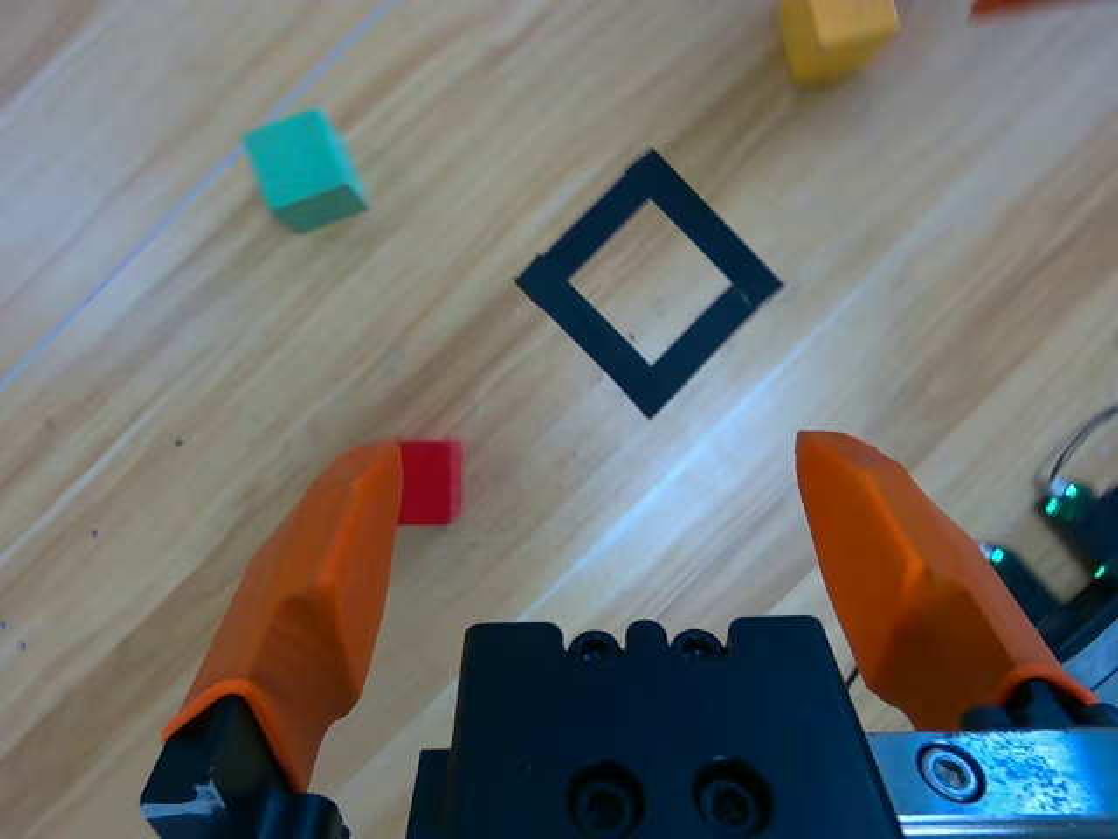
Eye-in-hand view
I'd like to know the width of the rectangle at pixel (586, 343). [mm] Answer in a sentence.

In reality, the rectangle at pixel (586, 343) is 102 mm wide.

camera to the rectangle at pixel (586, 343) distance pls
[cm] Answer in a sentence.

The estimated depth of the rectangle at pixel (586, 343) from the camera is 36.6 cm.

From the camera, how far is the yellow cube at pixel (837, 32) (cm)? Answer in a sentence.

The camera sees the yellow cube at pixel (837, 32) at a depth of 32.5 cm.

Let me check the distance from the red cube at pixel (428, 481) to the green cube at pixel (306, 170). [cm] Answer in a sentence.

From the red cube at pixel (428, 481) to the green cube at pixel (306, 170) it is 15.8 cm.

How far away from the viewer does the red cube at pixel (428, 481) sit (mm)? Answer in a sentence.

From the lens, the red cube at pixel (428, 481) is about 325 mm away.

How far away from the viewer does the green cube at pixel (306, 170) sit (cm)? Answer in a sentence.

The estimated depth of the green cube at pixel (306, 170) from the camera is 32.4 cm.

